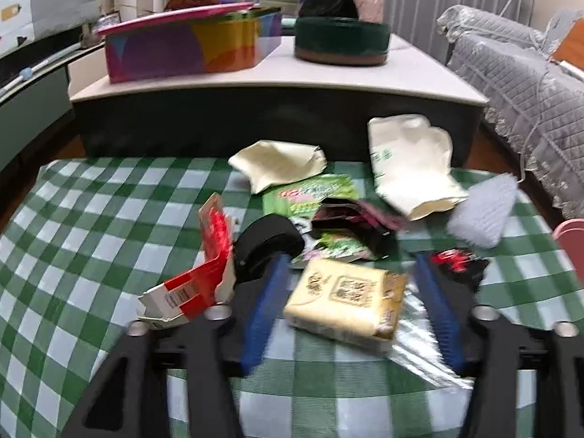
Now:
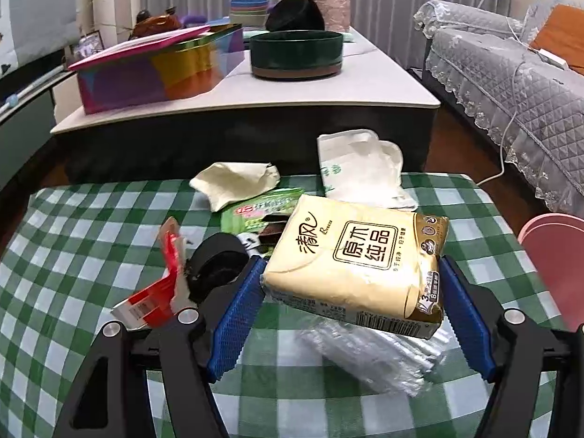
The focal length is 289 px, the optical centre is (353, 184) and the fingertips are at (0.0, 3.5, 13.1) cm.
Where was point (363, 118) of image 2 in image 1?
[410, 108]
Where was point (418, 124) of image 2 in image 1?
[463, 119]
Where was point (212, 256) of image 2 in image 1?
[268, 238]
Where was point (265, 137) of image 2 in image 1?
[309, 120]
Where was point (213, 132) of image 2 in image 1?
[256, 109]
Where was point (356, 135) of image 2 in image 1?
[408, 120]
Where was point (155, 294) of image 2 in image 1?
[198, 278]
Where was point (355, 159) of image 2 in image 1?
[406, 146]
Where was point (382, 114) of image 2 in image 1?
[428, 107]
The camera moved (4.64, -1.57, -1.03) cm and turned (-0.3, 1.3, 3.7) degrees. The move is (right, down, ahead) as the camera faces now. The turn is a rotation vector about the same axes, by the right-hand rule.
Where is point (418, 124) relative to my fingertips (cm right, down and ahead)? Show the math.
Match in image 1: (463, 119)
Lens distortion: too large to triangulate
Estimated depth ≈ 34.1 cm
Right of the camera ≈ 8.0 cm
Down from the camera ≈ -7.4 cm
Offset = (right, down, depth) − fingertips = (8.0, -7.4, 34.1) − (0.0, 3.5, 13.1) = (8.0, -10.9, 21.0) cm
Would the fingertips close on that exact spot? no
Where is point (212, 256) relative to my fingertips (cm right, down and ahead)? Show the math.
Match in image 1: (268, 238)
Lens distortion: too large to triangulate
Estimated depth ≈ 20.0 cm
Right of the camera ≈ -10.9 cm
Down from the camera ≈ 5.6 cm
Offset = (right, down, depth) − fingertips = (-10.9, 5.6, 20.0) − (0.0, 3.5, 13.1) = (-10.9, 2.1, 6.9) cm
Would the fingertips close on that exact spot? no
